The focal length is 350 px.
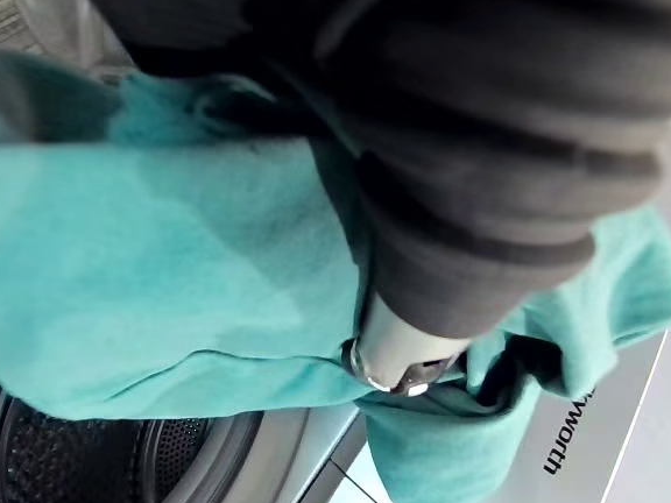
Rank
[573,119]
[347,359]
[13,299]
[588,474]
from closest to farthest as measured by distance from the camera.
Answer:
1. [573,119]
2. [13,299]
3. [347,359]
4. [588,474]

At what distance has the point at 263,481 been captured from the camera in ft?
0.638

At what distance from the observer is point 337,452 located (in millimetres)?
192

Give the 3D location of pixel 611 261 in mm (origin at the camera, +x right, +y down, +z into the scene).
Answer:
(59, 2, 75)

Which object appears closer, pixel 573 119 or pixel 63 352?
pixel 573 119

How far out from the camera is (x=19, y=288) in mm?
62

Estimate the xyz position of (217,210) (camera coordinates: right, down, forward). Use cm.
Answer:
(-1.9, -0.7, 5.7)

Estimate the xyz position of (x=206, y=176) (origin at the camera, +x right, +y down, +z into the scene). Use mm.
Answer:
(-20, -11, 54)

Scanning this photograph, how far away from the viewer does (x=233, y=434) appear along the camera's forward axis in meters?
0.219

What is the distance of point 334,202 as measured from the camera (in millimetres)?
61

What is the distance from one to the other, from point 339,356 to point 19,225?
74mm

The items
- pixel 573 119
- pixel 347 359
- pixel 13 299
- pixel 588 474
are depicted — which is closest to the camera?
pixel 573 119

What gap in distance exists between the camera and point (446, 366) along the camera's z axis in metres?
0.084

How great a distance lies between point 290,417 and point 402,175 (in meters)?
0.195

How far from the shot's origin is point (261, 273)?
0.215ft

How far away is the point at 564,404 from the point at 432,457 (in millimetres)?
138

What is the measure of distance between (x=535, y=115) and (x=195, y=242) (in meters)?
0.053

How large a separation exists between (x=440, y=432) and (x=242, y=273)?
0.231 feet

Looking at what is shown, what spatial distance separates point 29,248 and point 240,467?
0.637 ft

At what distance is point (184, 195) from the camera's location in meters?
0.055

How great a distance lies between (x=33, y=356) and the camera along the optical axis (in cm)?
7.0

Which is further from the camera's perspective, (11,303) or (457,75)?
(11,303)
